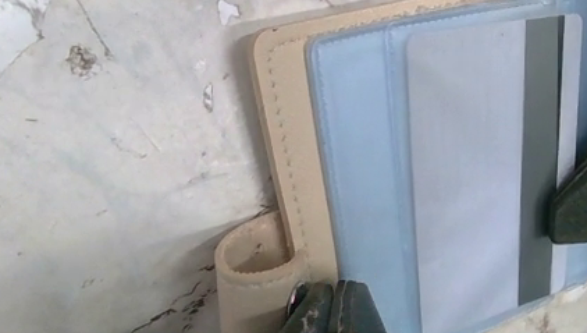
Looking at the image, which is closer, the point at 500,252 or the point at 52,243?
the point at 52,243

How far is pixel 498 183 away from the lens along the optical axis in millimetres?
163

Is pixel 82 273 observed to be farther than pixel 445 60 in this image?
No

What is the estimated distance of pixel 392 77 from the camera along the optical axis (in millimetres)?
145

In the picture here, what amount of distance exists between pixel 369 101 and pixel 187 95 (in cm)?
4.2

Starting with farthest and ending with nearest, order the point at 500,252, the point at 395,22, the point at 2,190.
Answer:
1. the point at 500,252
2. the point at 395,22
3. the point at 2,190

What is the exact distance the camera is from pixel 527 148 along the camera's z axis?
16.4 cm

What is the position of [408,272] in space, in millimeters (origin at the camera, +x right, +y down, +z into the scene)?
(31, 28, 158)

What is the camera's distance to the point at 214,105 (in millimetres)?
134

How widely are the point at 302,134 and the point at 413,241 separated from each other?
44mm

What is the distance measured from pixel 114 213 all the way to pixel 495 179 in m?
0.098

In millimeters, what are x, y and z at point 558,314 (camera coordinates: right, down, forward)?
(93, 52, 199)

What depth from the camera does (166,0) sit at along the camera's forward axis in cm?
12.6

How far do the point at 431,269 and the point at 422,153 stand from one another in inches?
1.30

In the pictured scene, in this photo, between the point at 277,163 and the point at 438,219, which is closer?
the point at 277,163

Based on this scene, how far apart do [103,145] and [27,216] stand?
20 mm

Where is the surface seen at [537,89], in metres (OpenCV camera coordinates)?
(0.068, -0.021, 0.162)

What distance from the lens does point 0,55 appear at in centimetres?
11.6

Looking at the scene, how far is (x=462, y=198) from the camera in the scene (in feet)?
0.523

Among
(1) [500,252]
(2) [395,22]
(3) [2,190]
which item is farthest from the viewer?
(1) [500,252]

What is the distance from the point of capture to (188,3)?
128 millimetres

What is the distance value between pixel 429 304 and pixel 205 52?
89 millimetres

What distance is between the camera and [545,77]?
0.162 meters
